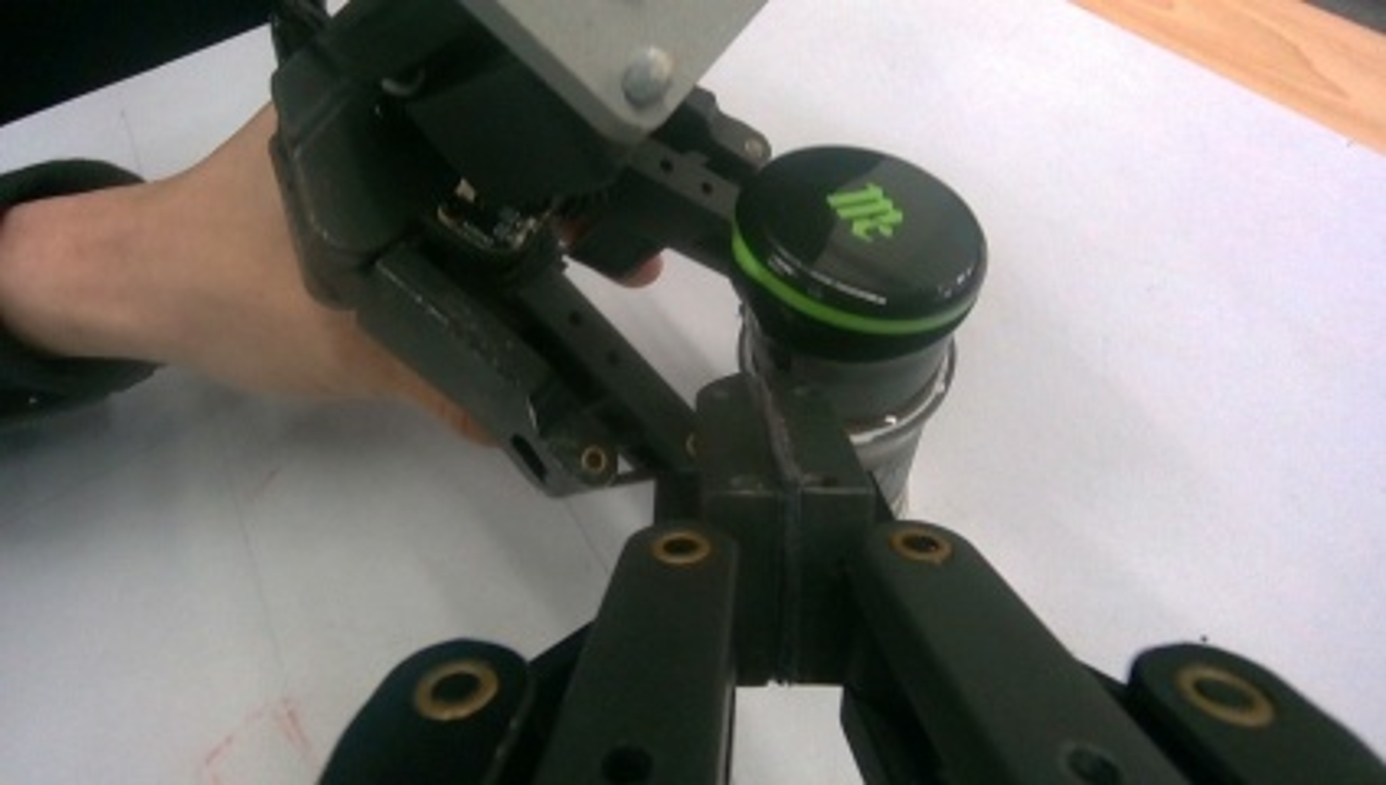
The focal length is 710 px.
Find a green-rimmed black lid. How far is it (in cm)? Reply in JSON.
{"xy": [858, 240], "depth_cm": 10.7}
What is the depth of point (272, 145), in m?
0.123
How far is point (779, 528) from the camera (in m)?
0.079
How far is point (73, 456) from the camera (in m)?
0.244
